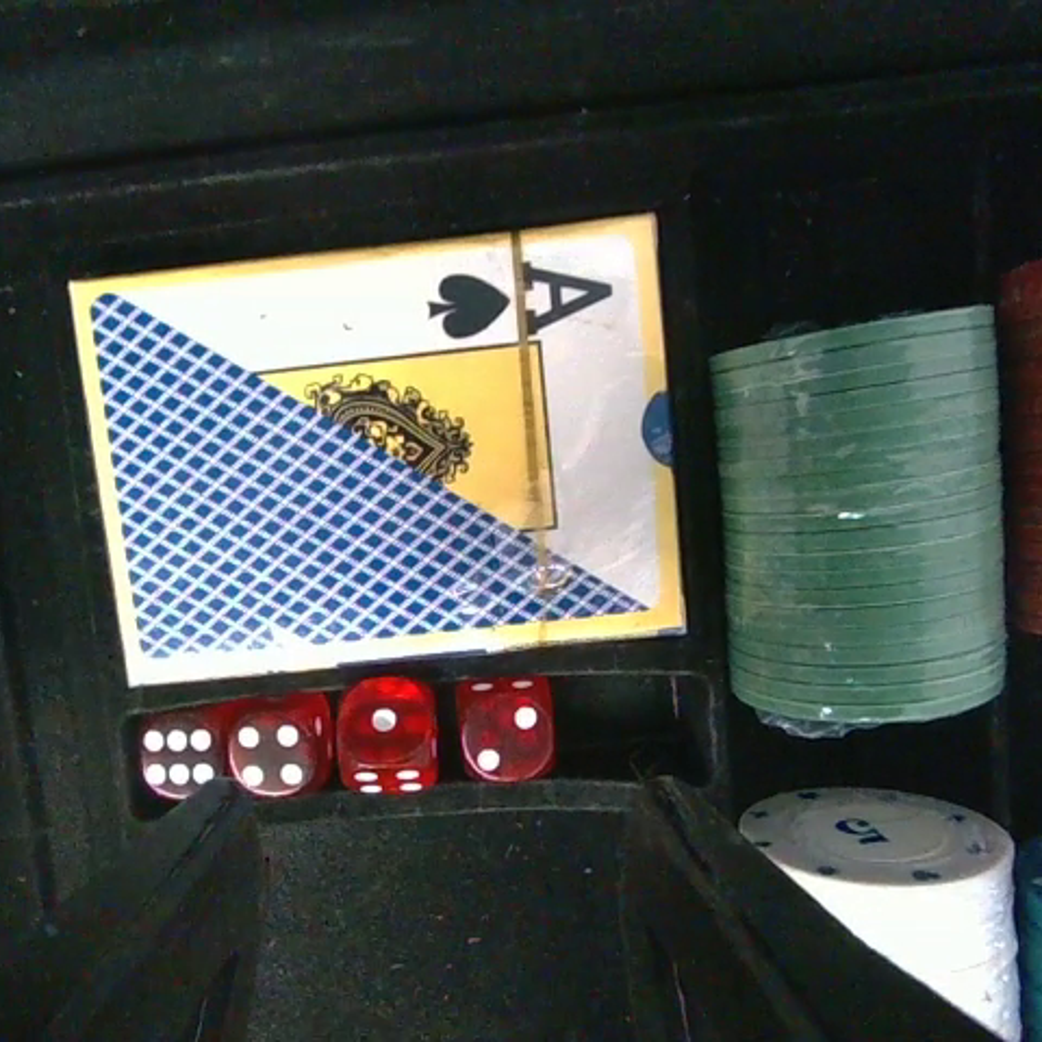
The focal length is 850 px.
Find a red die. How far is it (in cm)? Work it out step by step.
Position in the image: (389, 732)
Opposite edges: (387, 678), (387, 791)
Size in the image = 791 − 678 = 113 px
True size ≈ 1.9 cm
Distance from the camera = focal length × true size ÷ size in the image = 850 × 1.9 ÷ 113 = 14.3 cm
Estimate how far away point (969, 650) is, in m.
0.116
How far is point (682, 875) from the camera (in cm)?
7.2
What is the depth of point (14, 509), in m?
0.163
